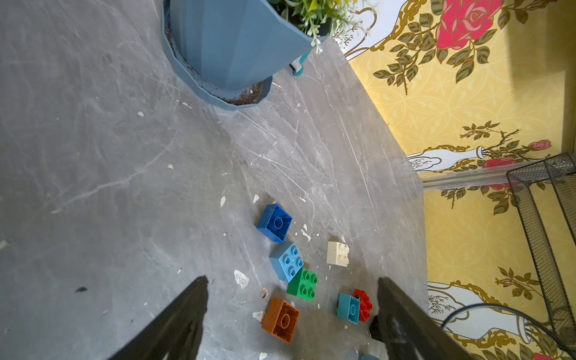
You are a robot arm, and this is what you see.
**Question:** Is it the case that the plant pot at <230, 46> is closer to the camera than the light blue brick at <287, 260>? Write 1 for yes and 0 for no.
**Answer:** 1

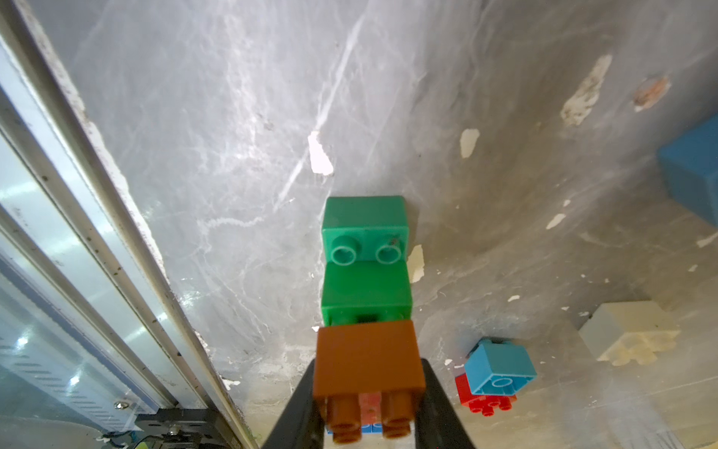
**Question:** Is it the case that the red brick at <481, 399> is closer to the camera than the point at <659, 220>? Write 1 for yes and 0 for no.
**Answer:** 0

